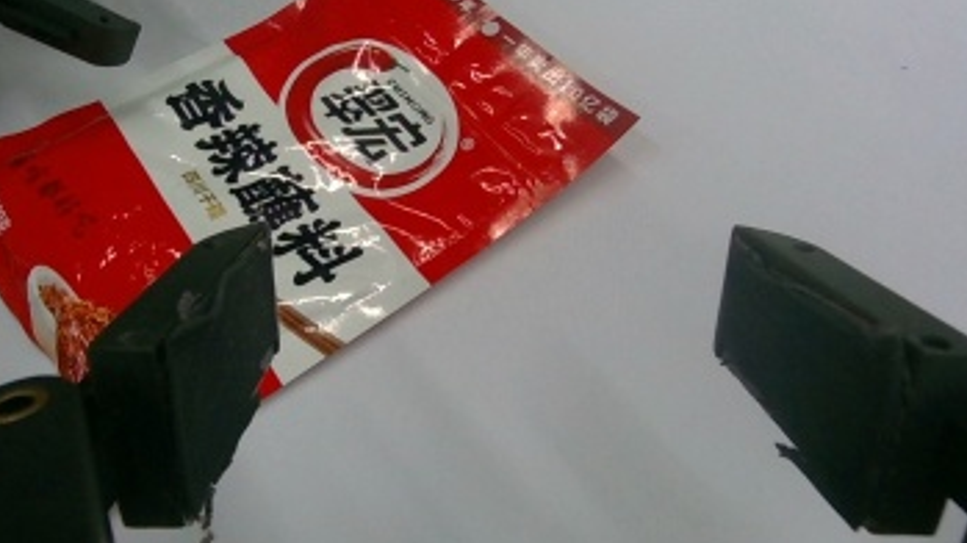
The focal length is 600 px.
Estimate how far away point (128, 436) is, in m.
0.065
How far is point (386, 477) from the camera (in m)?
0.182
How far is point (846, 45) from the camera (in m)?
0.279
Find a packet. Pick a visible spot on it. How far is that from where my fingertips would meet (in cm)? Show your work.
Where the fingertips would meet: pixel (492, 261), depth: about 11.2 cm
Packet: pixel (378, 126), depth: about 24.3 cm
Ahead = object depth - fingertip depth = 24.3 - 11.2 = 13.1 cm
Right of the fingertips: about -3.6 cm
Down from the fingertips: about -4.7 cm
Straight-line distance = sqrt(ahead^2 + right^2 + down^2) = sqrt(13.1^2 + (-3.6)^2 + (-4.7)^2) = 14.4 cm
